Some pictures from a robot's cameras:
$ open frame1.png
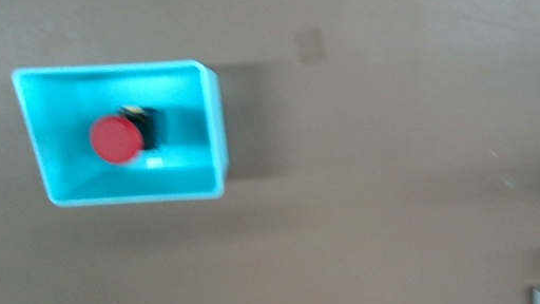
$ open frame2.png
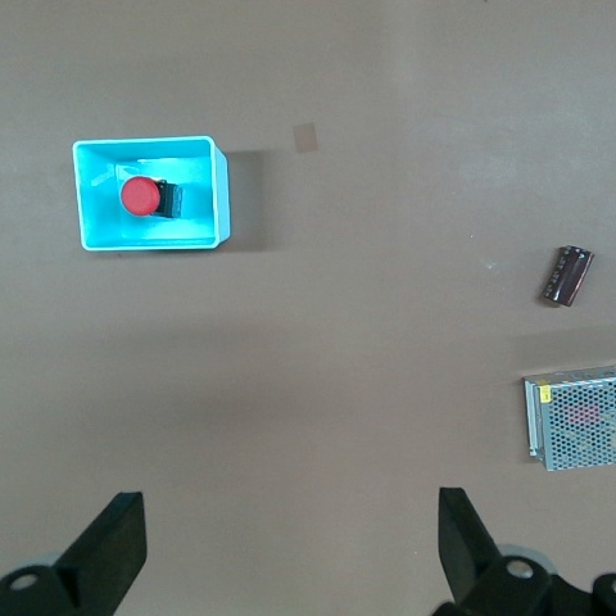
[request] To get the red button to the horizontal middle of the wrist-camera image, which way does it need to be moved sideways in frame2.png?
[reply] right
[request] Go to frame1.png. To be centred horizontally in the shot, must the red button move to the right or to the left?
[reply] right
